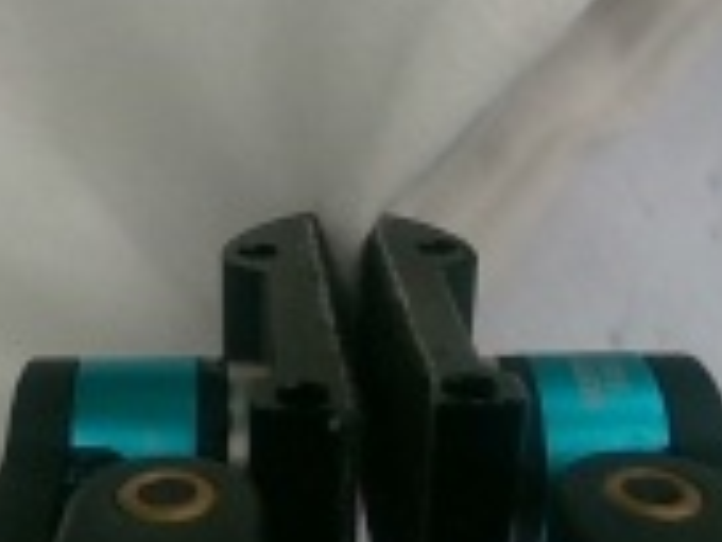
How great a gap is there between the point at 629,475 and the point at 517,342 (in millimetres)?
63

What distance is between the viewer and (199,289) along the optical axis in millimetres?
122

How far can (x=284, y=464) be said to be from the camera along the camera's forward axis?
79 millimetres

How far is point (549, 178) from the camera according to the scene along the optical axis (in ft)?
0.483

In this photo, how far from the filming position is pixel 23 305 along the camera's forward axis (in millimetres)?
119

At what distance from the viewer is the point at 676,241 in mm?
149

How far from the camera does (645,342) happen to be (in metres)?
0.141

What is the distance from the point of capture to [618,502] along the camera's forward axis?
0.238 ft

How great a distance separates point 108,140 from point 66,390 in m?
0.050

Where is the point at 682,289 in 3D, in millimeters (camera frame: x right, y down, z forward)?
(38, 2, 146)

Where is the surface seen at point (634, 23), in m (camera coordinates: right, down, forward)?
(0.034, -0.031, 0.153)

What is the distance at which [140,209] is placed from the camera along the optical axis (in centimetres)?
12.5

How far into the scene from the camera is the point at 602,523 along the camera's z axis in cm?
7.1

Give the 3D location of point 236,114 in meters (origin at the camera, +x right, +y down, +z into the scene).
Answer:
(-0.014, -0.017, 0.128)
